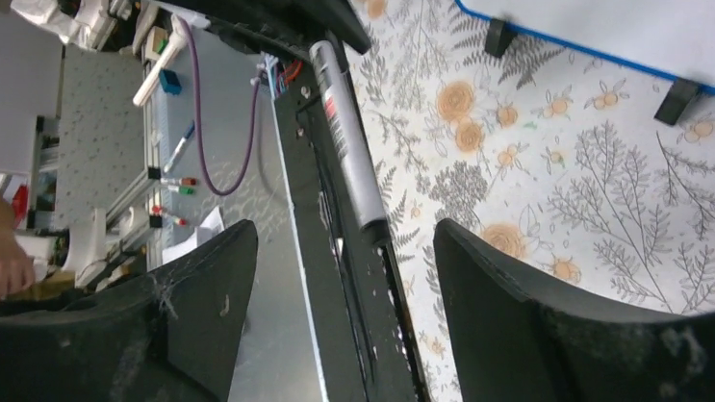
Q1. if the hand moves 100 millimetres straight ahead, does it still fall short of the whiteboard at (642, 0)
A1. yes

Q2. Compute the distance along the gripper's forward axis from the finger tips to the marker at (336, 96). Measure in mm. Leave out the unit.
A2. 59

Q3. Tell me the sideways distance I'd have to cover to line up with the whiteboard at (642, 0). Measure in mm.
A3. 186 right

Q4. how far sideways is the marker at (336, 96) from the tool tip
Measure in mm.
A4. 4 left

